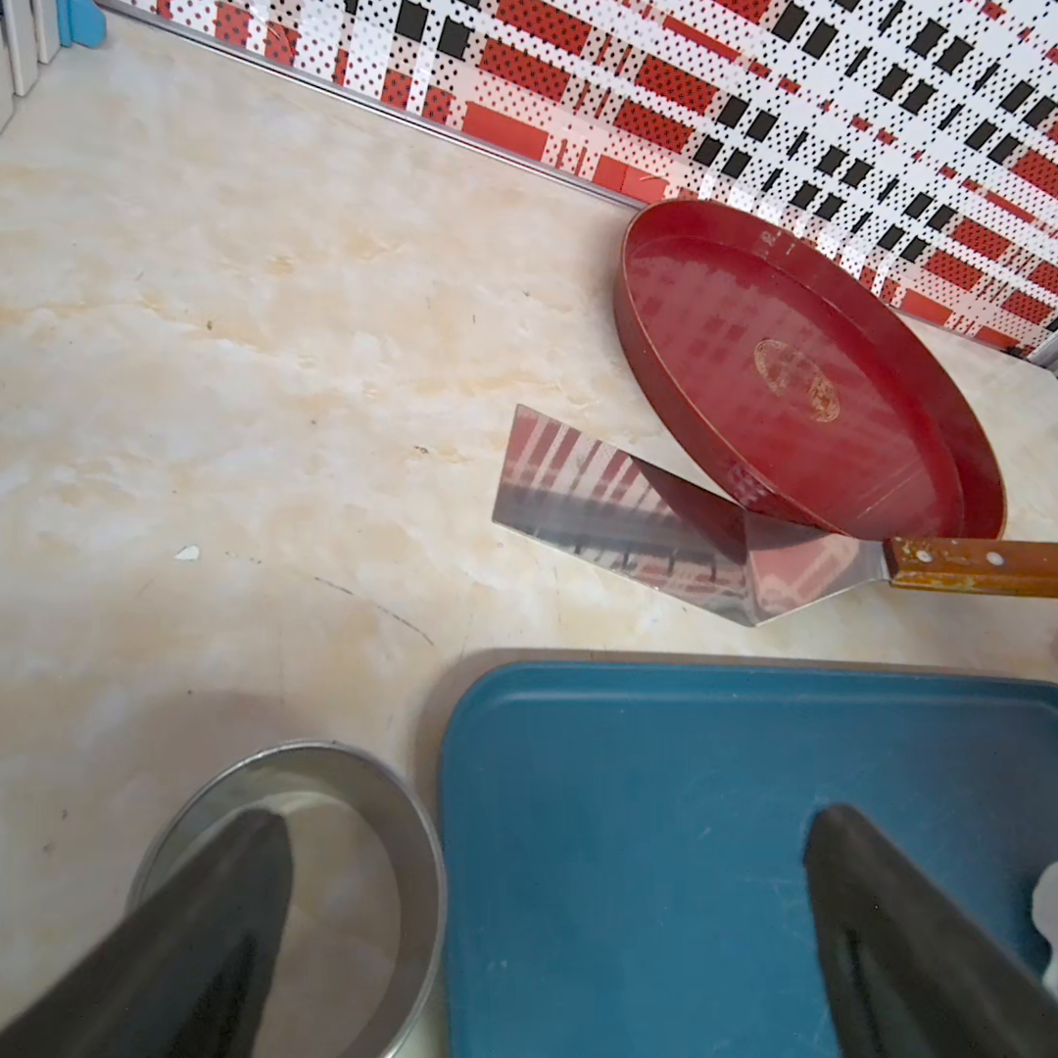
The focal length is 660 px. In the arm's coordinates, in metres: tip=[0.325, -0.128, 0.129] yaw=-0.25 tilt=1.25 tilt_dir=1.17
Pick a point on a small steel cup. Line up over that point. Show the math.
Small steel cup: pixel (409, 900)
Spot straight below the gripper: (360, 971)
Offset right in the image ≈ 0.008 m
Offset up in the image ≈ 0.014 m
Image right, in the arm's axes = (cos(yaw), sin(yaw)) = (cos(-0.25), sin(-0.25)) = (0.969, -0.247)
Image up, in the arm's axes = (-sin(yaw), cos(yaw)) = (0.247, 0.969)
Move = offset right × image right + offset up × image up = 0.008 × (0.969, -0.247) + 0.014 × (0.247, 0.969) = (0.011, 0.012) m
Goal = tip + move = (0.325, -0.128) + (0.011, 0.012) = (0.336, -0.116) m
Length of the move = √(0.011² + 0.012²) = 0.016 m
Lined up already (within 0.02 m)? 0.016 < 0.02, so yes
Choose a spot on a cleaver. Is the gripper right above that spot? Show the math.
Cleaver: pixel (630, 513)
Spot straight below the gripper: (360, 971)
Offset right in the image ≈ 0.095 m
Offset up in the image ≈ 0.172 m
Image right, in the arm's axes = (cos(yaw), sin(yaw)) = (cos(-0.25), sin(-0.25)) = (0.969, -0.247)
Image up, in the arm's axes = (-sin(yaw), cos(yaw)) = (0.247, 0.969)
Move = offset right × image right + offset up × image up = 0.095 × (0.969, -0.247) + 0.172 × (0.247, 0.969) = (0.135, 0.143) m
Goal = tip + move = (0.325, -0.128) + (0.135, 0.143) = (0.460, 0.015) m
Length of the move = √(0.135² + 0.143²) = 0.197 m
Lined up (within 0.02 m)? 0.197 ≥ 0.02, so no
